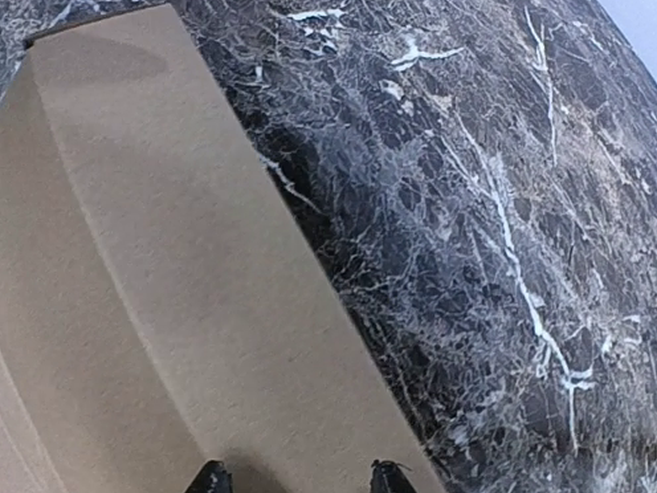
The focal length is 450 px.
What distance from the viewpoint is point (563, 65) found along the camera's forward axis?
1.120 ft

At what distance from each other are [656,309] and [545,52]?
232 mm

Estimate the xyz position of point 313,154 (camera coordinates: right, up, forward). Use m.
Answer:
(-0.008, 0.048, 0.235)

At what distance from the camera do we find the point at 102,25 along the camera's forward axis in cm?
11.6

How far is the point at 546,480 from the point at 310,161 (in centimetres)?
23.3

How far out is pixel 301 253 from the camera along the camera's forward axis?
4.67 inches

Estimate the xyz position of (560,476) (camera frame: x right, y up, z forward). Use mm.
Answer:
(146, -140, 231)

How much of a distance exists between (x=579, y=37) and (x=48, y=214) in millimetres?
462

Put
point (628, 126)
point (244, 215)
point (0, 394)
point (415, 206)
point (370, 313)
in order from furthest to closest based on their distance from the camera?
point (628, 126) > point (415, 206) > point (370, 313) > point (0, 394) > point (244, 215)

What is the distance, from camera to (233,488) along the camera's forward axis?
3.76 inches

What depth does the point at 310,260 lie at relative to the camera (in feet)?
0.391

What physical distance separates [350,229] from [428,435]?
11.2cm

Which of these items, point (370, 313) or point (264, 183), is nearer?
point (264, 183)

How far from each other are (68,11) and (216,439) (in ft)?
0.835

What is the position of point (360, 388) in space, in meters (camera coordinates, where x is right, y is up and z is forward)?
(0.009, -0.037, 0.114)

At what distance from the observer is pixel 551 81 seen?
327 millimetres

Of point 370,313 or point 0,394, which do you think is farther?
point 370,313

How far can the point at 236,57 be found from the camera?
239 mm

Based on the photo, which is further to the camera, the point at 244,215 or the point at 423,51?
the point at 423,51

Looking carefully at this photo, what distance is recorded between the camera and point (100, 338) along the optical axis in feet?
0.346

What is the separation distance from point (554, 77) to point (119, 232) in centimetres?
35.8

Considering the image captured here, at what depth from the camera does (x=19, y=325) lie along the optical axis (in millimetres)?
128

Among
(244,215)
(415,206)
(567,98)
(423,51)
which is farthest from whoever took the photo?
(567,98)
